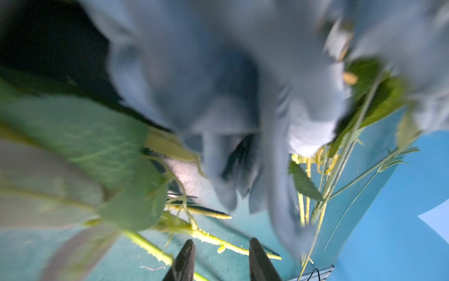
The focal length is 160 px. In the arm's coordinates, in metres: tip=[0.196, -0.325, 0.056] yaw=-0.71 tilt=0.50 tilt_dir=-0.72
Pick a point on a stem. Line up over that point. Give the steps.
Stem: pixel (214, 239)
Spot straight below the gripper: (196, 195)
Offset right in the picture ≈ 0.014 m
Offset up in the picture ≈ -0.058 m
Picture right, in the arm's axes = (cos(yaw), sin(yaw)) = (cos(-0.71), sin(-0.71)) = (0.758, -0.652)
Picture up, in the arm's axes = (-sin(yaw), cos(yaw)) = (0.652, 0.758)
Move = offset right × picture right + offset up × picture up = 0.014 × (0.758, -0.652) + (-0.058) × (0.652, 0.758) = (-0.027, -0.053) m
Goal = tip + move = (0.196, -0.325) + (-0.027, -0.053) = (0.169, -0.378) m
Distance to move = √((-0.027)² + (-0.053)²) = 0.059 m
Lined up already (within 0.02 m)? 0.059 ≥ 0.02, so no
